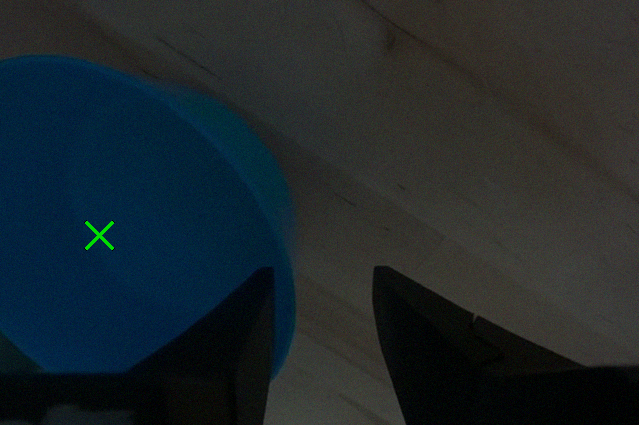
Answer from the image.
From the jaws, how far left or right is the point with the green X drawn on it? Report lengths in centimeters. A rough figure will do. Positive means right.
-9
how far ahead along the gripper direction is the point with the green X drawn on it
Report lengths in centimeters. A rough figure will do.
6
